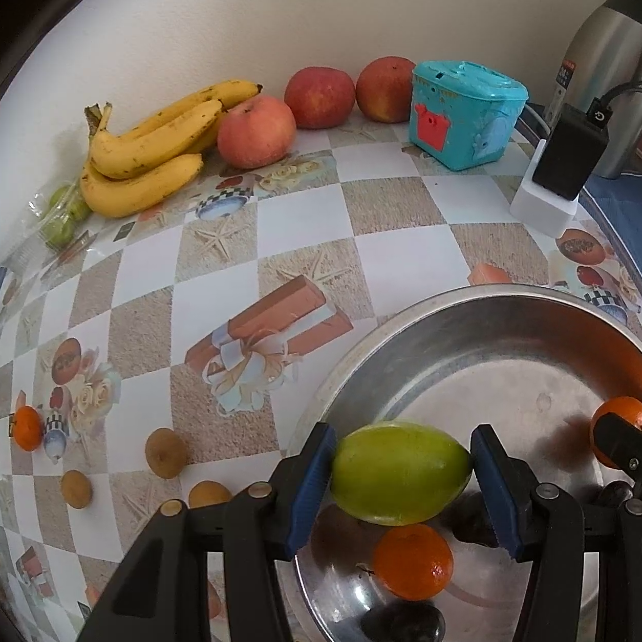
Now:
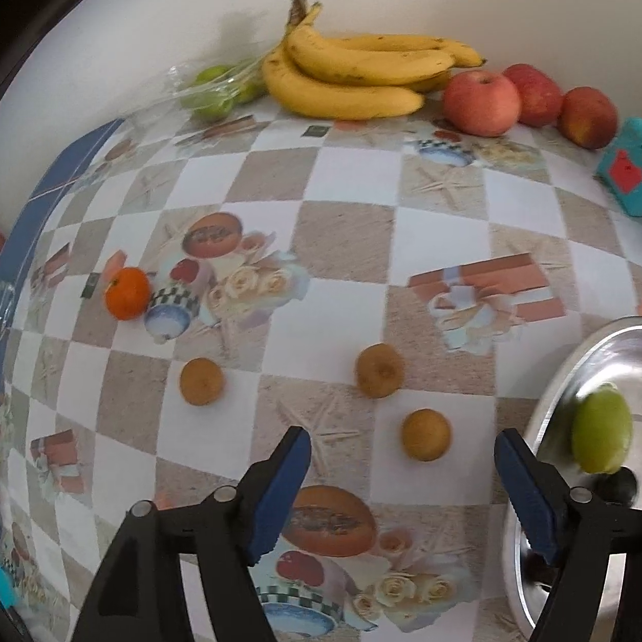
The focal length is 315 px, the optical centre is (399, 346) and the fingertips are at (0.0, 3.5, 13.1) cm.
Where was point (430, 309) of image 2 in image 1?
[204, 379]
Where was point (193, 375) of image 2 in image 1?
[65, 486]
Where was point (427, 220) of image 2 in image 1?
[200, 286]
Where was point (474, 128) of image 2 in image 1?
[249, 163]
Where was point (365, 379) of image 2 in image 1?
[151, 465]
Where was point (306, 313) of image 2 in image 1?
[123, 413]
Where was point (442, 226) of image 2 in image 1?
[212, 286]
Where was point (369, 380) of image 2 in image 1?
[153, 466]
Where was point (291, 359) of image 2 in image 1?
[121, 456]
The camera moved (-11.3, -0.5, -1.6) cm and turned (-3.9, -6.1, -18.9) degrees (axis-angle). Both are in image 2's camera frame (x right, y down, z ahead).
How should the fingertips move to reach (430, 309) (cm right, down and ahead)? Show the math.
In image 1: (204, 379)
Lens distortion: too large to triangulate
Estimated depth: about 18.5 cm
Right of the camera = (x - centre x) * depth / focal length = (430 - 399) * 18.5 / 315 = 1.8 cm
Down from the camera = (y - centre y) * depth / focal length = (309 - 346) * 18.5 / 315 = -2.2 cm
Offset = (right, down, depth) - fingertips = (1.8, -2.2, 18.5) - (0.0, 3.5, 13.1) = (1.8, -5.7, 5.4) cm
Is that point where the fingertips would close? no
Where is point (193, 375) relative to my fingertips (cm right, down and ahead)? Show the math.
In image 1: (65, 486)
Lens distortion: too large to triangulate
Estimated depth: about 14.2 cm
Right of the camera: about -11.0 cm
Down from the camera: about 1.5 cm
Offset = (right, down, depth) - fingertips = (-11.0, 1.5, 14.2) - (0.0, 3.5, 13.1) = (-11.0, -2.0, 1.1) cm
Is that point where the fingertips would close? no
